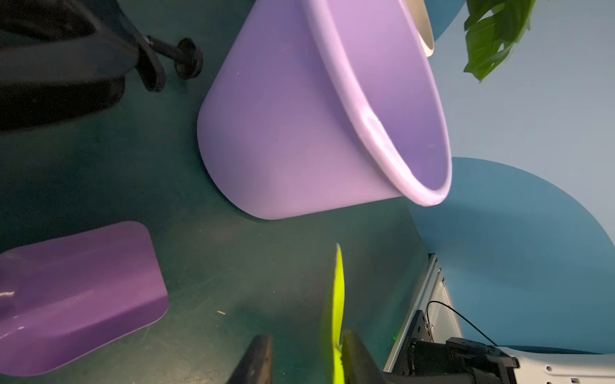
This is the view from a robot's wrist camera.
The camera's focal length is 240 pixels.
Question: At what distance from the camera does the purple shovel located at (68, 294) appear?
Answer: 14.3 cm

Question: At what distance from the camera does the spot at (455, 165) appear?
Answer: 57.7 cm

Question: At what distance from the camera does the spot at (587, 60) appear?
Answer: 42.1 cm

Question: At what distance from the camera does the spot at (171, 241) appear?
Answer: 19.4 cm

Question: At what distance from the camera does the spot at (385, 26) appear?
Answer: 24.3 cm

Question: At what distance from the camera does the spot at (277, 186) appear?
Answer: 18.7 cm

Question: How far from the camera would you say the spot at (441, 119) is?
Answer: 24.1 cm

